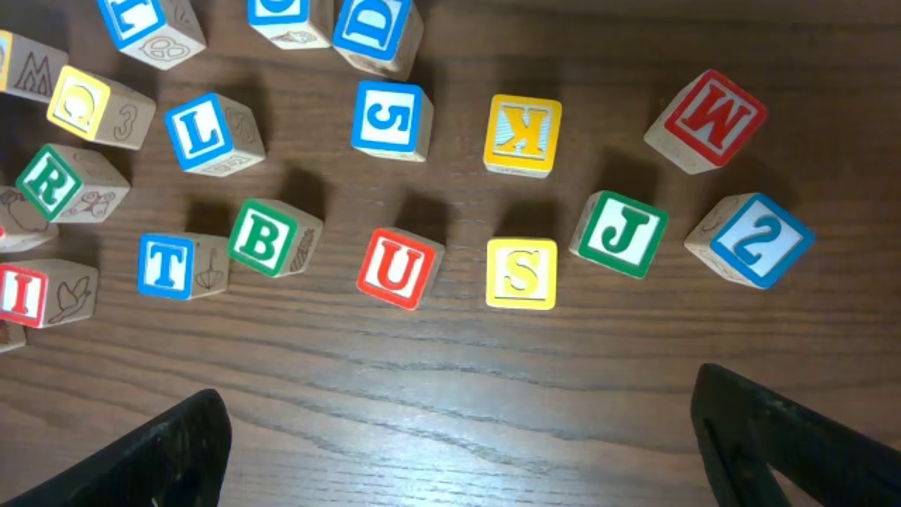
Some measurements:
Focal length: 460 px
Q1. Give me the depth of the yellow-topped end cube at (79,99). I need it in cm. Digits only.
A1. 22.6

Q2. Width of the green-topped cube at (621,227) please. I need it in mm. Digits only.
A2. 33

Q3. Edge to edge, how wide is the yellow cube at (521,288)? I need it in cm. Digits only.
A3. 3.0

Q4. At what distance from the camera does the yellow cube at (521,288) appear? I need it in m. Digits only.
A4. 0.199

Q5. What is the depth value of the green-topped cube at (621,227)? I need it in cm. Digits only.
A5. 19.1

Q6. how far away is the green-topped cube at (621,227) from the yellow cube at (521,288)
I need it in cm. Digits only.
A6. 4.9

